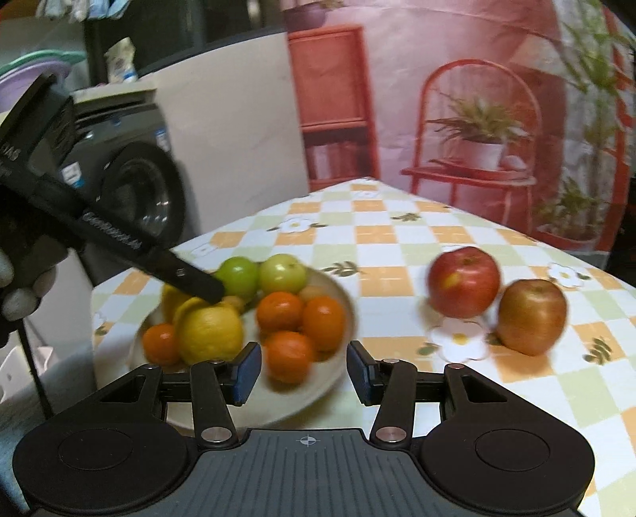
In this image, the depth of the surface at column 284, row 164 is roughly 1113 mm.
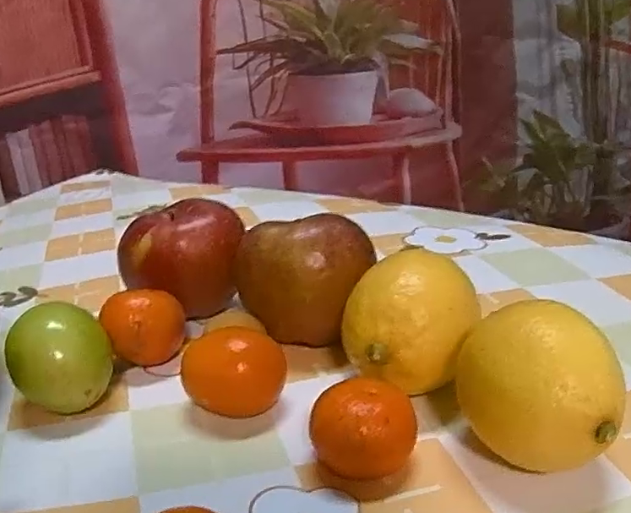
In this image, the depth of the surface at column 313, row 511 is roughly 191 mm.
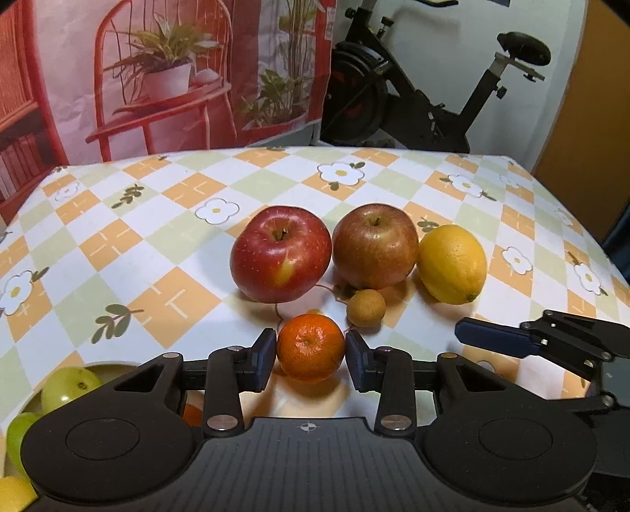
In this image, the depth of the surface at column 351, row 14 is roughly 884 mm.
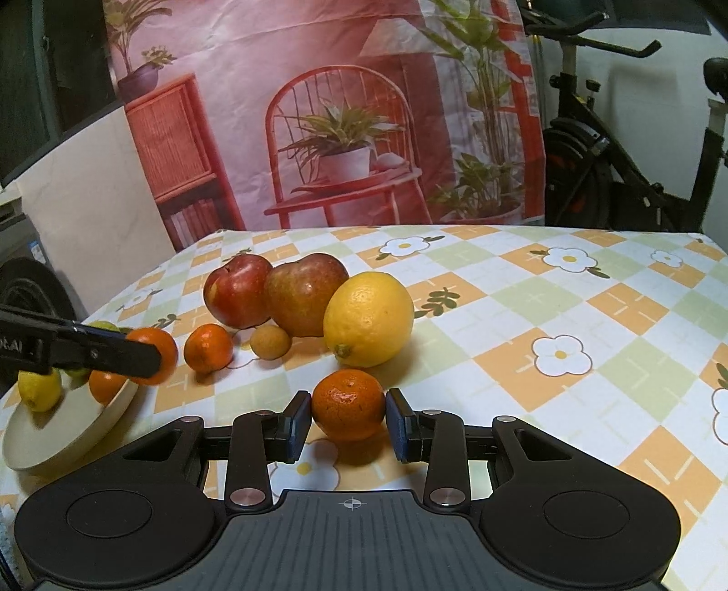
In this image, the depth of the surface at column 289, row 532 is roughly 49 mm.
